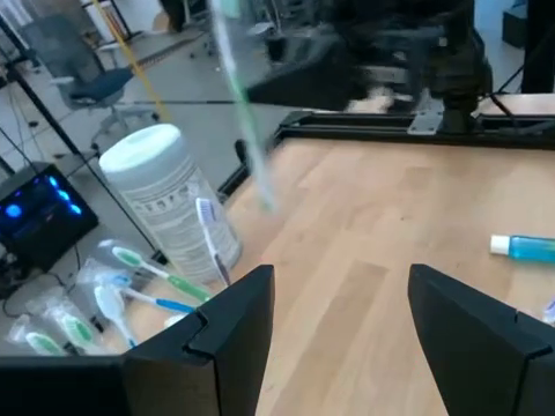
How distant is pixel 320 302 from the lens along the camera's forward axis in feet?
1.541

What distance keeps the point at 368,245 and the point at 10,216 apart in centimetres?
235.8

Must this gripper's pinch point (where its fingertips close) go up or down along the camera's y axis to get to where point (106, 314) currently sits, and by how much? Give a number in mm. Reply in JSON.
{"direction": "down", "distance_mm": 72}

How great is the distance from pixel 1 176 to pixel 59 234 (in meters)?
0.650

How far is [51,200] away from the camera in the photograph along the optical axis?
237.0cm

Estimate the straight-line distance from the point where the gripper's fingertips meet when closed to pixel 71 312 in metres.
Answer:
0.312

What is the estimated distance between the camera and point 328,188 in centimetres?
64.3

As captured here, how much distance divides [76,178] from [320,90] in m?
3.400

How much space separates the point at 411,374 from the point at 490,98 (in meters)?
0.495

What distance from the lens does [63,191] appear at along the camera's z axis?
2420 millimetres

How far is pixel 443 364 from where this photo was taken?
0.082 meters

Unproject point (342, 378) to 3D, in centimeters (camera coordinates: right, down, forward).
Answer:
(6.9, 17.9, 38.6)

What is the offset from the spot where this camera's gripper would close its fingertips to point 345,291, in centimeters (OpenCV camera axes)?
(6.8, 8.6, 36.1)

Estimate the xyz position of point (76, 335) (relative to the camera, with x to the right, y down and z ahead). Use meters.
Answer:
(-0.174, 0.111, 0.336)

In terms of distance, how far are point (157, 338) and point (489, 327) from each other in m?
0.059

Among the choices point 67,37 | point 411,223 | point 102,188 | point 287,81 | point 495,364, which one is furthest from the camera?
point 67,37

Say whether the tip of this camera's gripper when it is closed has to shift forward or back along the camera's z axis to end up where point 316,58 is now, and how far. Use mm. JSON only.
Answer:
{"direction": "forward", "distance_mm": 174}

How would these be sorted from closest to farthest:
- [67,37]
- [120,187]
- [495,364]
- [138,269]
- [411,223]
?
[495,364]
[138,269]
[120,187]
[411,223]
[67,37]

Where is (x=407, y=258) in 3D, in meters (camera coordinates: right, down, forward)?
(0.170, 0.066, 0.476)

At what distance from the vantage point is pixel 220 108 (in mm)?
3632

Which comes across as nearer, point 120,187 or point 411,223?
point 120,187

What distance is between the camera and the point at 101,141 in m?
3.634

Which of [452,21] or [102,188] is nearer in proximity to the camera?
[452,21]

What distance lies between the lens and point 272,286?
10.0 centimetres

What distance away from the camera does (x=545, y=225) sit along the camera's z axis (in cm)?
44.2

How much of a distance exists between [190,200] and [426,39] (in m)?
0.339
